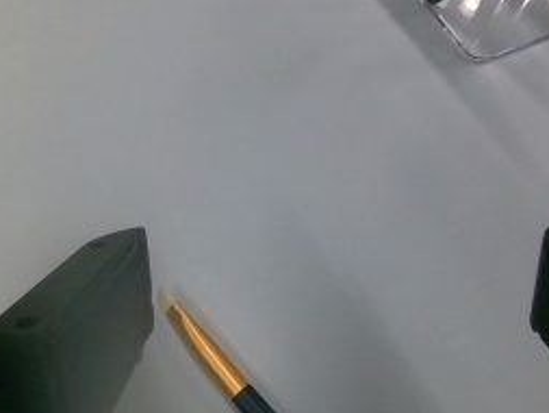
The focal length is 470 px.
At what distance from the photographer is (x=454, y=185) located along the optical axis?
0.590 ft

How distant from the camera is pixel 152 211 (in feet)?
0.573

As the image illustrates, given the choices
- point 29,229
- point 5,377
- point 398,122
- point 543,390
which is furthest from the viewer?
point 398,122

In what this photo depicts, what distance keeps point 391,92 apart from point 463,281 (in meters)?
0.085

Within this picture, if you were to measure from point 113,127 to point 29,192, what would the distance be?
0.130ft

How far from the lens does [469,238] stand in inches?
6.70

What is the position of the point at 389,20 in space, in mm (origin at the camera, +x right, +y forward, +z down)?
(53, 217, -86)

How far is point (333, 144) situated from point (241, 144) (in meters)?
0.036

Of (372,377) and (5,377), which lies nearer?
(5,377)

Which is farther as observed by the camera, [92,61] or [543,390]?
[92,61]

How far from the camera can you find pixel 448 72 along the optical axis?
0.204 meters

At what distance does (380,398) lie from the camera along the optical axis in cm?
14.6

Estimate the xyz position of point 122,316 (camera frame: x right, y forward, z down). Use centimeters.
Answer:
(-2.7, 8.6, 2.0)

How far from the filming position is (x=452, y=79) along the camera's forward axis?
20.2cm

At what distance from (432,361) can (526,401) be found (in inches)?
1.25

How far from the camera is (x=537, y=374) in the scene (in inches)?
5.86

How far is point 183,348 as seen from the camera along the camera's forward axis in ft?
0.502

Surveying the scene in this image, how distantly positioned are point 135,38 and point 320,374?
16.0 centimetres

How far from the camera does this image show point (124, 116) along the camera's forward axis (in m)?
0.193

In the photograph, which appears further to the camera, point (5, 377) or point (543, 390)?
point (543, 390)

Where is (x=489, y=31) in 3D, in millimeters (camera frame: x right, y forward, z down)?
(89, 193, -73)

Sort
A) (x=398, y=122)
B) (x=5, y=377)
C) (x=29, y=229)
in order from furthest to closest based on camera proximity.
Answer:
1. (x=398, y=122)
2. (x=29, y=229)
3. (x=5, y=377)

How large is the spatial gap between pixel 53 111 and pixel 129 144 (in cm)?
3.5
